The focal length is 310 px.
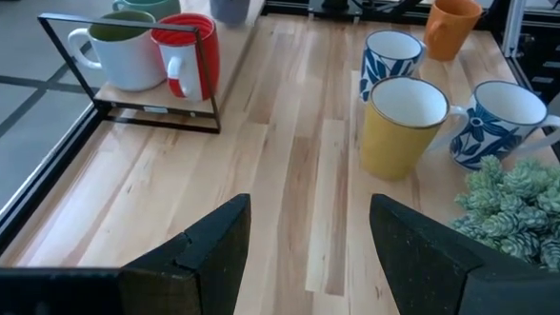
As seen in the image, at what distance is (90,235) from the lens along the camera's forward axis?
1.270ft

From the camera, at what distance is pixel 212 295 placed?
67 millimetres

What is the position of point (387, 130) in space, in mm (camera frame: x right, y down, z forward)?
(129, -32, 367)

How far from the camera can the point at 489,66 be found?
2.005 feet

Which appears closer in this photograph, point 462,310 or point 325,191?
point 462,310

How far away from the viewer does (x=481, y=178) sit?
32.0 centimetres

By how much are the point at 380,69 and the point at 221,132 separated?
0.266m

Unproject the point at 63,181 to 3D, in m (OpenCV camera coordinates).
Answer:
(-0.306, 0.034, 0.439)

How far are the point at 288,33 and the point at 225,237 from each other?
0.685m

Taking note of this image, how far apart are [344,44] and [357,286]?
1.672ft

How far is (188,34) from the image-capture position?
1.272 feet

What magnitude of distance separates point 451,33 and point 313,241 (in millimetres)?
482

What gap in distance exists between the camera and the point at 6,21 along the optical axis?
240.9 centimetres

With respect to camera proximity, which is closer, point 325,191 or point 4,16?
point 325,191

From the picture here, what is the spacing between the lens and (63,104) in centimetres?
180.2

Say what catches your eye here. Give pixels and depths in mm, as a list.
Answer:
- black-framed tray (151, 114): 523 mm

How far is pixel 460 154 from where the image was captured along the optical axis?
441 millimetres

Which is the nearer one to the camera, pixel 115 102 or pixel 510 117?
pixel 510 117
